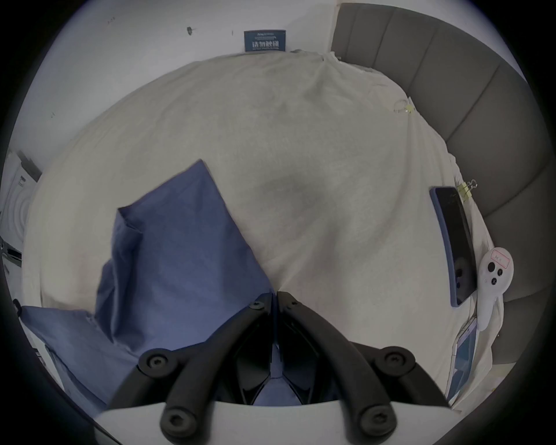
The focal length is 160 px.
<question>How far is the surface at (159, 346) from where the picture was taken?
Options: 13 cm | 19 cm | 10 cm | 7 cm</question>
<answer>10 cm</answer>
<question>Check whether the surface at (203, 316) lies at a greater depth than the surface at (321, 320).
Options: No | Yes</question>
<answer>Yes</answer>
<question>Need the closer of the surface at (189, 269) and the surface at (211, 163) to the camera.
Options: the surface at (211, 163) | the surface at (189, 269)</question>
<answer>the surface at (189, 269)</answer>
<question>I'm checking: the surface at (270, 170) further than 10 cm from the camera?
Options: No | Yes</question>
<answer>Yes</answer>
